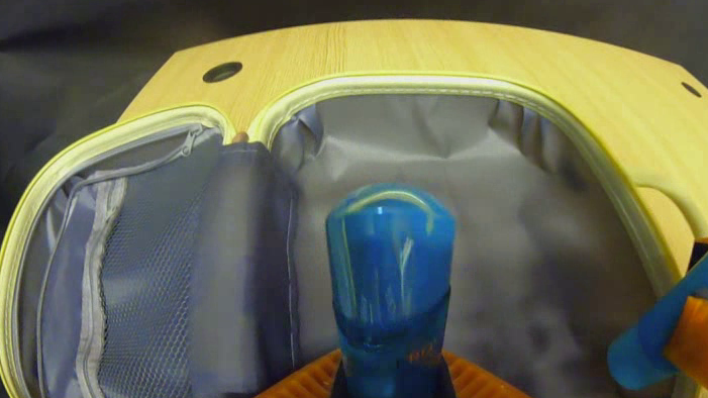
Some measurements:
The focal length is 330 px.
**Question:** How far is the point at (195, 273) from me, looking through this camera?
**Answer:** Estimated at 13.2 centimeters.

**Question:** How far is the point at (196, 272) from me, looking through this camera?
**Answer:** Estimated at 13.2 centimeters.

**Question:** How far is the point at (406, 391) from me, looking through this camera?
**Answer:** Estimated at 9.9 centimeters.

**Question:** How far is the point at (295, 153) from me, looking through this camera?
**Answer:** Estimated at 22.3 centimeters.

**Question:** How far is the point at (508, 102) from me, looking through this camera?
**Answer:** Estimated at 21.4 centimeters.

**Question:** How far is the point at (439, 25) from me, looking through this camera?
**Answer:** Estimated at 44.3 centimeters.

